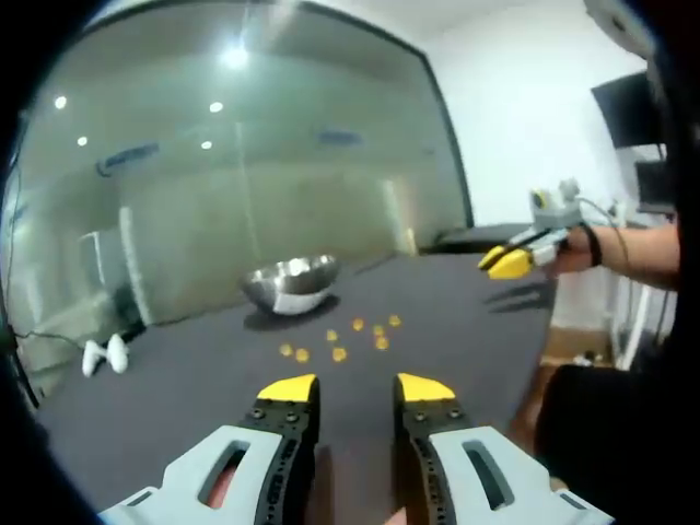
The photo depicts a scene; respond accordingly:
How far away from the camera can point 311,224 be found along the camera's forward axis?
0.816 metres

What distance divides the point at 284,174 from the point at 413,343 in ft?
2.328

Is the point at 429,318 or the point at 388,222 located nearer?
the point at 429,318

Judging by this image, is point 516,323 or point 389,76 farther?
point 389,76

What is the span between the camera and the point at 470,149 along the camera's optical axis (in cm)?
133.5

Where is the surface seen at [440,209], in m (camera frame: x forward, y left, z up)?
(1.280, -0.499, 0.332)

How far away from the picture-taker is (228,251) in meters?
0.644

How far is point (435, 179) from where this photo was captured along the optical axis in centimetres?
125.2

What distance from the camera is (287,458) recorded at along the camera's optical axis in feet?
0.158

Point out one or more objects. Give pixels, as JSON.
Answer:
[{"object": "dark worktop", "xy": [165, 394]}, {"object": "glass wall", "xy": [220, 163]}]

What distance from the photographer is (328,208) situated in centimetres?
85.5

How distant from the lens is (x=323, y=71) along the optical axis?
2.557ft

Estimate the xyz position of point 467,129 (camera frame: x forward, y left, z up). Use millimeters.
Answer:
(1295, -792, 964)

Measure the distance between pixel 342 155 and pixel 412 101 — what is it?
742 millimetres

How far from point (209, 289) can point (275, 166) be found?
0.462 meters

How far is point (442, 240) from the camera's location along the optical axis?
121.2 cm

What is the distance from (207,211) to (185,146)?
24.4cm

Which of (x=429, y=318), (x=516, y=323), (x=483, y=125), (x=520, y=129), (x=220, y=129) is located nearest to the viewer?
(x=516, y=323)
